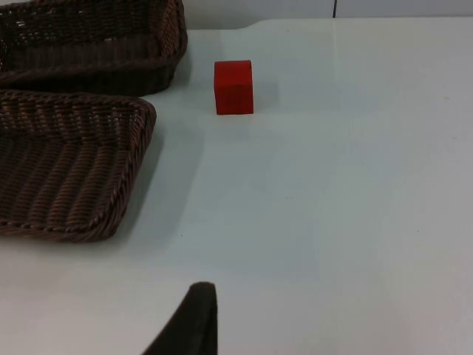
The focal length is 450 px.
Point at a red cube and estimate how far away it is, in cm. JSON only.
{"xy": [233, 87], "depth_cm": 55.7}
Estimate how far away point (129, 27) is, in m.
0.69
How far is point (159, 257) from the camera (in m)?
0.46
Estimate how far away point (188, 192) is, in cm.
51.2
